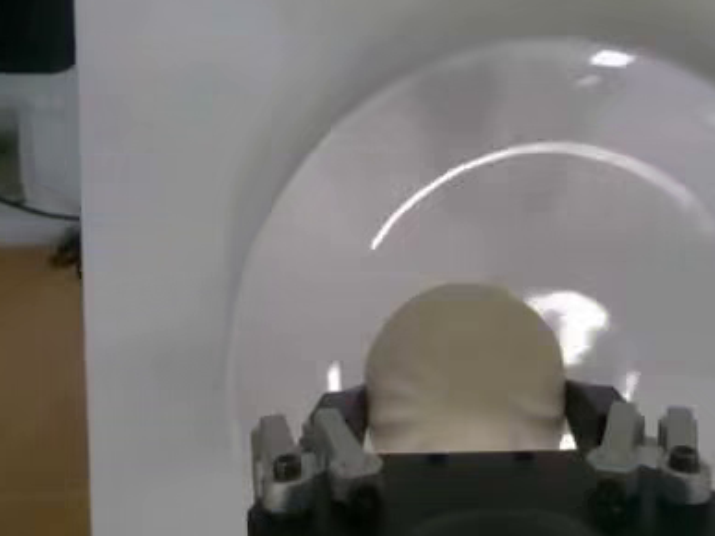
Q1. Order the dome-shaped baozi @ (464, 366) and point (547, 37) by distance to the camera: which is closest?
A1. The dome-shaped baozi @ (464, 366), I think.

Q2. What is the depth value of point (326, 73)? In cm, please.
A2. Roughly 32.5 cm.

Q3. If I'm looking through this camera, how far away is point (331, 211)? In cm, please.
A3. That's 30.5 cm.

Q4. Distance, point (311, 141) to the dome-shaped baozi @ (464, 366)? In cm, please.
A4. Approximately 15.6 cm.

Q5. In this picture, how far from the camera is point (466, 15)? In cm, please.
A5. 31.8 cm.

